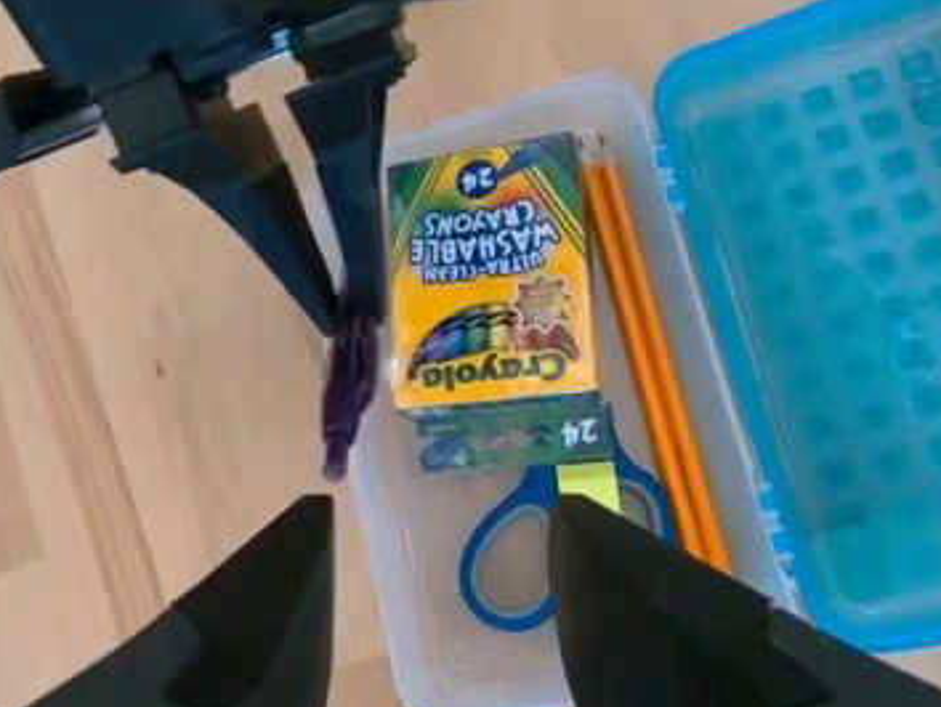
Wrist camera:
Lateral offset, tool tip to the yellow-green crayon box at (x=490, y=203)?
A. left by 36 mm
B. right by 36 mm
B
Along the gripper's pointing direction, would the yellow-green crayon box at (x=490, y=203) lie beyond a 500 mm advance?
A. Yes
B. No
B
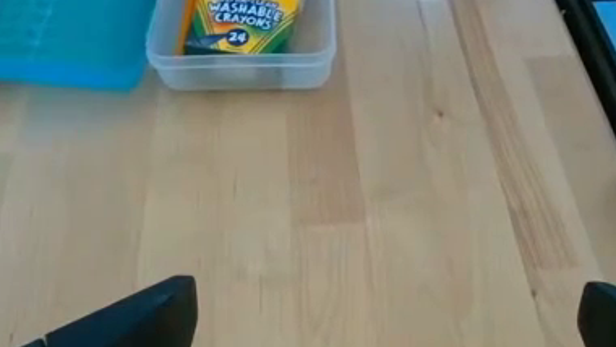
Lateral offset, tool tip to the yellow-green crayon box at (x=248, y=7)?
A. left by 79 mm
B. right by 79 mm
A
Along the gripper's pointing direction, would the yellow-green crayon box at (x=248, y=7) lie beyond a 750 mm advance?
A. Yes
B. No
B
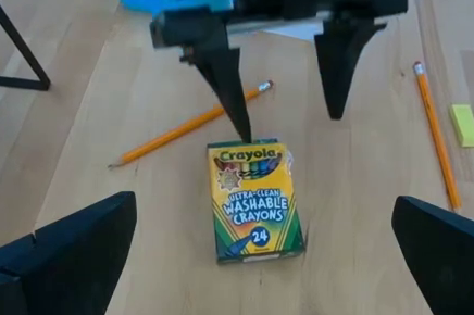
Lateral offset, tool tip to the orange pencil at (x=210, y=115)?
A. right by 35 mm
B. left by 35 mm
B
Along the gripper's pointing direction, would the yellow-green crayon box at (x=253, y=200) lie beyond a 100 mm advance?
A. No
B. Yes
B
